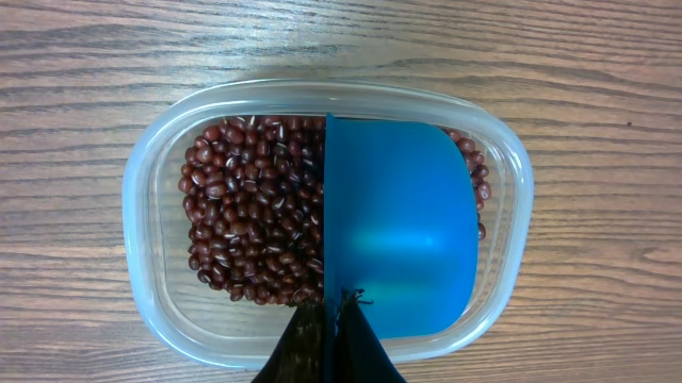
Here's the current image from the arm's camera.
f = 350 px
**Can you tell how much farther the camera is from the spot at pixel 540,271 than from the spot at pixel 403,87? Round it. Say it as you would aloud.**
Six centimetres.

**I want to know how far the spot at pixel 208,193 is from the spot at pixel 145,207. Round it. Say it as you would aloud.**
Three centimetres.

**For the spot at pixel 222,193 and the spot at pixel 34,112, whose distance to the camera is larger?**
The spot at pixel 34,112.

**How far does the spot at pixel 145,207 lie from the point of view of this shot? Round it. Say it as you would aloud.**
Twelve centimetres.

**Please compute the straight-line distance between the spot at pixel 34,112 and the spot at pixel 403,87. Round it. Say it as you would aloud.**
Nineteen centimetres.

